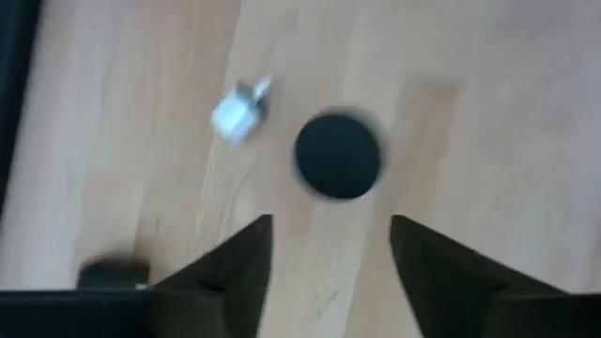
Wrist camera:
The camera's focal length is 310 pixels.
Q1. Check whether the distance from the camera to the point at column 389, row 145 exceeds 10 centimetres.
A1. Yes.

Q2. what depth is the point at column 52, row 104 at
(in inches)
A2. 9.7 inches from the camera.

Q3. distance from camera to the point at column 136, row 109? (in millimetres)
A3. I'd say 246 millimetres.

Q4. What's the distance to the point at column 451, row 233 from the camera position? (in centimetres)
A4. 24.5 centimetres.

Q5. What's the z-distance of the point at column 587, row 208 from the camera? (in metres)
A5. I'd estimate 0.242 metres.

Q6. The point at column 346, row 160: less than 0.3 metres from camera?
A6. Yes.

